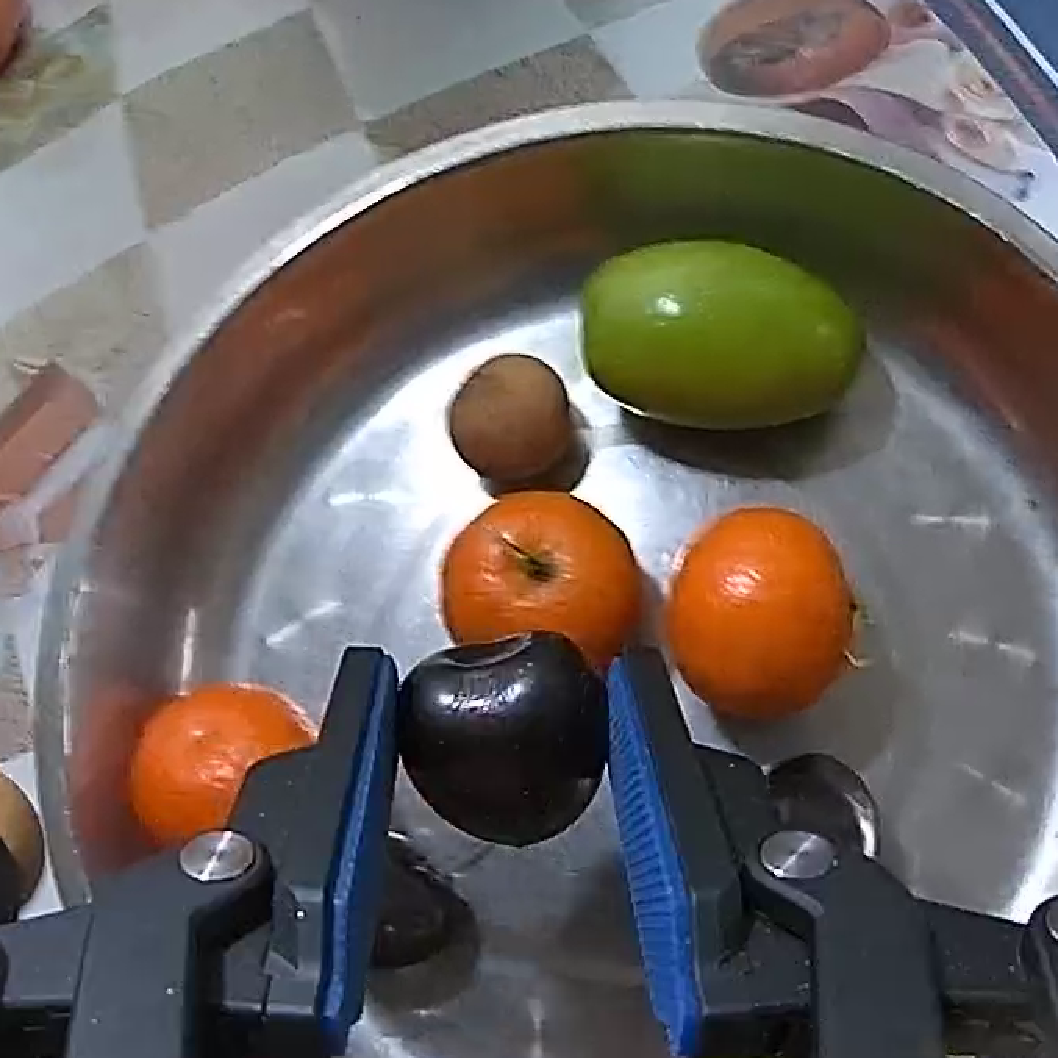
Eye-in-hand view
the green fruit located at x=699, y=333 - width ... 0.036 m.
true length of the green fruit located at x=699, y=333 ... 0.055 m.
